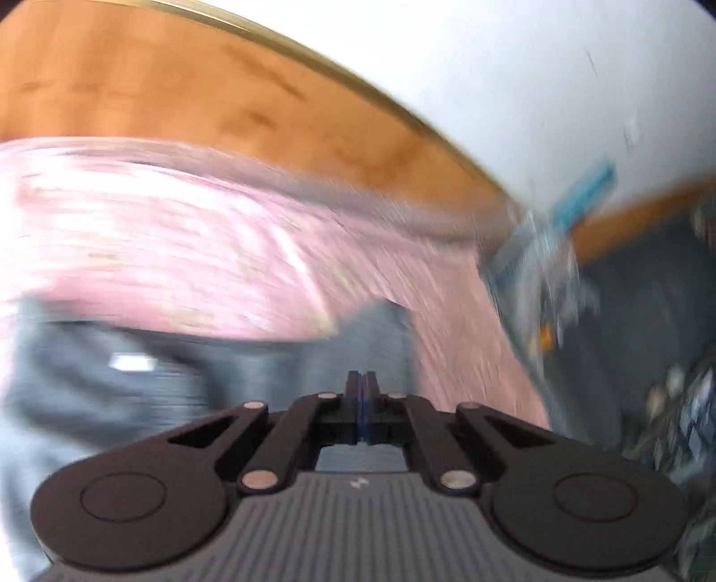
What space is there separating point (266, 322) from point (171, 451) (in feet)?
0.98

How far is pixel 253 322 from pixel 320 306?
10.1cm

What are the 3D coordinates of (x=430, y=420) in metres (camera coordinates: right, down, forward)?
(0.019, 0.031, 0.085)

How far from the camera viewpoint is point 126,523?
3.9cm

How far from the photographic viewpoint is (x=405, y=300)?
1.835ft

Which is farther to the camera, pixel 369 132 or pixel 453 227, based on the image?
pixel 453 227

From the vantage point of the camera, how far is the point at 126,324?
9.77 inches

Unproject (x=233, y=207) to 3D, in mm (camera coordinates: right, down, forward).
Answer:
(-171, -129, 411)

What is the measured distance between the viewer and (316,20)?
0.948 ft

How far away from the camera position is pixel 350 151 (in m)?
0.49

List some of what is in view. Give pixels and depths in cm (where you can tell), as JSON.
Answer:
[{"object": "pink bedspread", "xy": [179, 251], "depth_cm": 32.7}, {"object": "wooden headboard", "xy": [179, 99], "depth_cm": 30.5}, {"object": "dark grey garment", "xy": [269, 372]}, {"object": "teal bar", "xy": [584, 197], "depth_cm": 87.6}]

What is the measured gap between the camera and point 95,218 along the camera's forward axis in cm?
26.7

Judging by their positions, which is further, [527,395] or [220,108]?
[527,395]

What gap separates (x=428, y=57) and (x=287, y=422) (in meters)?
0.51

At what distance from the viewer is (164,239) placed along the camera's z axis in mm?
320

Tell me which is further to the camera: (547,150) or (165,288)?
(547,150)

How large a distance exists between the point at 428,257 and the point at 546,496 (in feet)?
2.25

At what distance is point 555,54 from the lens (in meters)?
0.41
